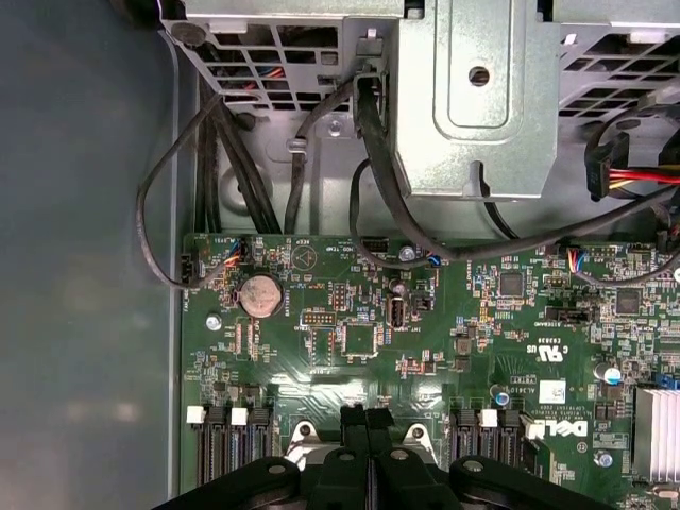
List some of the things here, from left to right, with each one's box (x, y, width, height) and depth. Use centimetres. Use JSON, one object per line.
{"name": "perforated metal drive cage", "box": [163, 0, 517, 200], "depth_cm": 12.4}
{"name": "green circuit board", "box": [180, 234, 500, 275], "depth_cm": 20.8}
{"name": "black memory slot", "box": [210, 426, 14, 53], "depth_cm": 20.2}
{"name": "black cable", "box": [212, 104, 70, 130], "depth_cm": 21.2}
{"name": "black memory slot", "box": [230, 426, 13, 45], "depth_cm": 20.3}
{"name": "black cable", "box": [284, 81, 70, 153], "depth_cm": 18.8}
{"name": "black cable", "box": [348, 158, 82, 112], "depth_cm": 20.5}
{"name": "black cable", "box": [357, 82, 318, 179], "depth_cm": 13.6}
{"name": "black memory slot", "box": [478, 427, 21, 33], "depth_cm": 20.3}
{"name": "black cable", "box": [483, 202, 37, 37], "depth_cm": 21.0}
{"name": "black memory slot", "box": [499, 428, 21, 40], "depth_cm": 20.1}
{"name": "black cable", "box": [574, 248, 106, 40], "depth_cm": 19.5}
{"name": "silver heat sink", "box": [633, 389, 47, 93], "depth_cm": 19.7}

